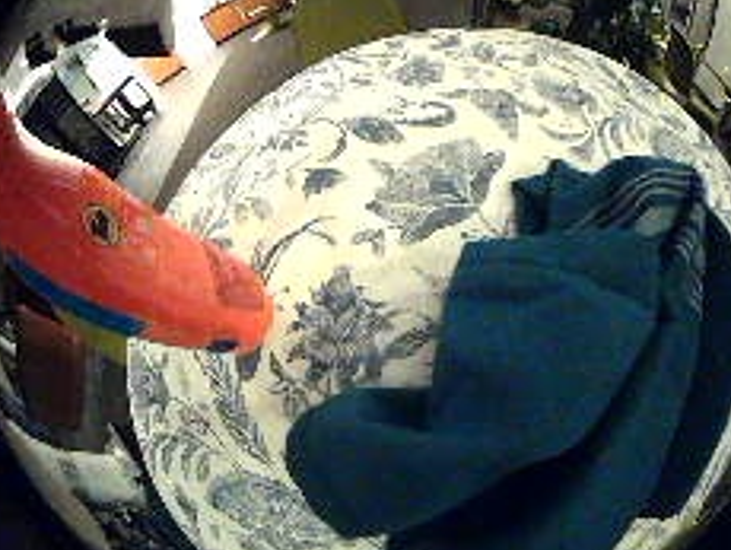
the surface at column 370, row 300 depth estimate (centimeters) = 16.2
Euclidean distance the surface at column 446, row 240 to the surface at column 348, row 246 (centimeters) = 7.2
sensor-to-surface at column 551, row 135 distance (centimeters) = 16.0
